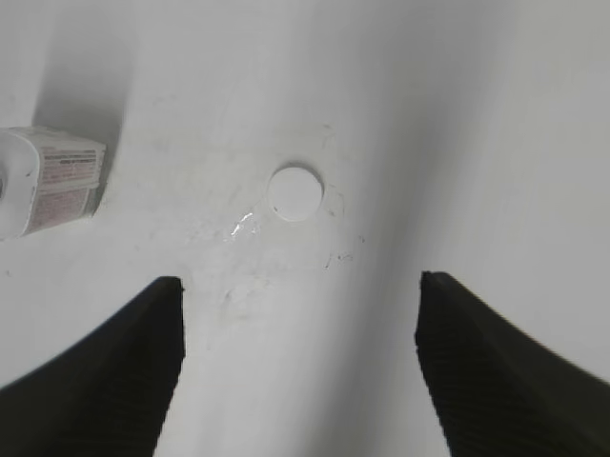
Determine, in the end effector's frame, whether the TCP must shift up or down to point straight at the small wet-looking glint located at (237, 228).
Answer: Move down.
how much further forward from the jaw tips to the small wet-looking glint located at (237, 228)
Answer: 20.2 cm from the fingertips.
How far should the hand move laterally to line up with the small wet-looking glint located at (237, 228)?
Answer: I'd say 4.3 cm to the left.
